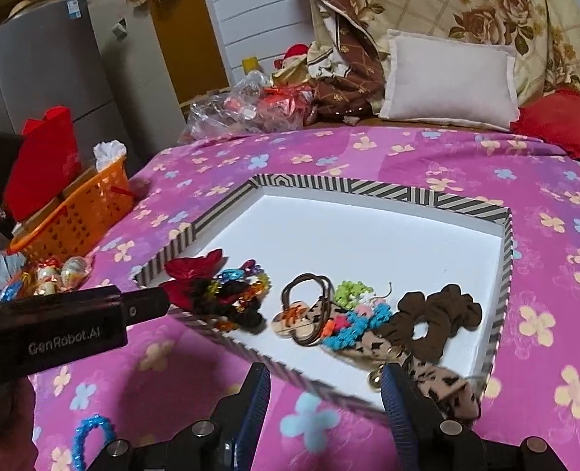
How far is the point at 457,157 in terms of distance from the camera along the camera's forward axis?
406 millimetres

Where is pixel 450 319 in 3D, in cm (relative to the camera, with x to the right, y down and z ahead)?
(10.0, 5.0, 16.2)

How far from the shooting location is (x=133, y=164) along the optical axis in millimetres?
1329

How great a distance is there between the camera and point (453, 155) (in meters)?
0.406

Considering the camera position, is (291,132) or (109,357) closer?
(109,357)

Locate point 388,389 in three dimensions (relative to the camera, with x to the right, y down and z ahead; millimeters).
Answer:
(36, 56, 95)

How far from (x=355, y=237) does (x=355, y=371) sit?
0.495 feet

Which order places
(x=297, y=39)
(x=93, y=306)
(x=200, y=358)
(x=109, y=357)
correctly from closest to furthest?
(x=93, y=306) → (x=200, y=358) → (x=109, y=357) → (x=297, y=39)

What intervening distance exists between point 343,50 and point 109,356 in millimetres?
945

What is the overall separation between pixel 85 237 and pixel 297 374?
552 mm

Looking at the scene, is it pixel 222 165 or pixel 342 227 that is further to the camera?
pixel 222 165

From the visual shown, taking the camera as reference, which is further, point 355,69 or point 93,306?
point 355,69

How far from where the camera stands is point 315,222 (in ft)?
1.114

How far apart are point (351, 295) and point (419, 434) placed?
0.160m

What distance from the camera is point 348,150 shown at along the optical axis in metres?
0.521

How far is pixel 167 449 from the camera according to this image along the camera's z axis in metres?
0.060

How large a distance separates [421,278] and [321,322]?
3.91 inches

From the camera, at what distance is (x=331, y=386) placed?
0.142 meters

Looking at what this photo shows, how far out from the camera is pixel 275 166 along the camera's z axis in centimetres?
53.6

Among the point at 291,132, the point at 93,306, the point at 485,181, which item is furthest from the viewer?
the point at 291,132

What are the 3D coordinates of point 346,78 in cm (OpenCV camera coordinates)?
(15.4, -49.1, 81.3)

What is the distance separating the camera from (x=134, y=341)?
10.36 inches

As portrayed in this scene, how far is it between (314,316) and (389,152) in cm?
35.6
